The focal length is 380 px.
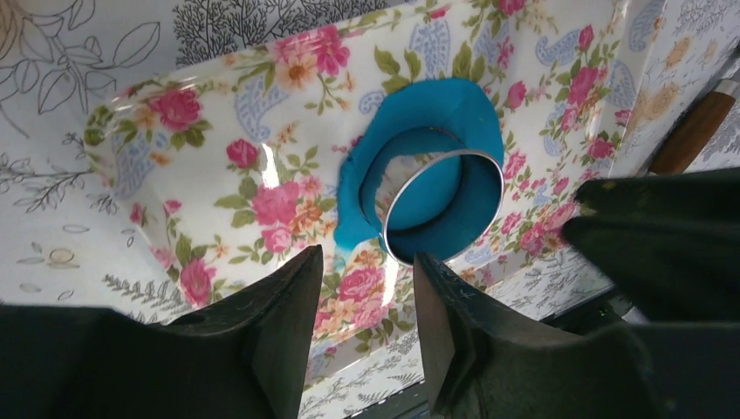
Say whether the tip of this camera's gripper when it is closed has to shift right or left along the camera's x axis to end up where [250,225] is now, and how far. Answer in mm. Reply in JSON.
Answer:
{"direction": "left", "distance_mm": 58}

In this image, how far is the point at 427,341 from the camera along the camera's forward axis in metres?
0.102

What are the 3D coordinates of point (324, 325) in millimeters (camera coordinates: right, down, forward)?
(-32, 74, 248)

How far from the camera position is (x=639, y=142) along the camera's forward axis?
31.2cm

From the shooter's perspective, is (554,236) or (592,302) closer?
(554,236)

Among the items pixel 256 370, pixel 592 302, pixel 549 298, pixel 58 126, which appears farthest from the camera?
pixel 592 302

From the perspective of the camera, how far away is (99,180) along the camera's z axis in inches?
5.66

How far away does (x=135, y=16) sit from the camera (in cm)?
12.3

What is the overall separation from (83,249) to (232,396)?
140 mm

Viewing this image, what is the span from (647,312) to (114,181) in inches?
8.87

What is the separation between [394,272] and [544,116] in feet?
0.456

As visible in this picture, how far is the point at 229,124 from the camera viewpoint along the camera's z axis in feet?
0.509

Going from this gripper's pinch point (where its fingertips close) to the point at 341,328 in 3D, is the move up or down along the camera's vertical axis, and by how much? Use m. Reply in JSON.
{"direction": "down", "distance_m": 0.061}

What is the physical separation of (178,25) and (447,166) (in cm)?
14.6

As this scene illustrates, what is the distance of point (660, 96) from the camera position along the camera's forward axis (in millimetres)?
289

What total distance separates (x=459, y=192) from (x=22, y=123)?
19.9 cm

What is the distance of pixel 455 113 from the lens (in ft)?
0.648

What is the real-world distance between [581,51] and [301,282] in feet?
0.717

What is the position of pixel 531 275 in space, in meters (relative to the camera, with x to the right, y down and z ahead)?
(0.150, 0.058, 0.352)

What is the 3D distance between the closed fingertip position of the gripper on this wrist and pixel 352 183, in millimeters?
58

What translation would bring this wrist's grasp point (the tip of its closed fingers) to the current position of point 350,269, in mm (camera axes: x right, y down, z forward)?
(-11, 16, 83)

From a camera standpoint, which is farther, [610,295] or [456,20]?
[610,295]

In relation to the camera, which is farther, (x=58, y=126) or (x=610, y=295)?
(x=610, y=295)

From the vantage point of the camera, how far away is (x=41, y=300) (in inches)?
6.23

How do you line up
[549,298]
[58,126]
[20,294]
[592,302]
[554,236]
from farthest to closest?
1. [592,302]
2. [549,298]
3. [554,236]
4. [20,294]
5. [58,126]

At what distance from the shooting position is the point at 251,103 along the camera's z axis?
6.09 inches

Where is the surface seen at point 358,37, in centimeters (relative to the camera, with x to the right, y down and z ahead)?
(-0.6, -7.5, 16.0)
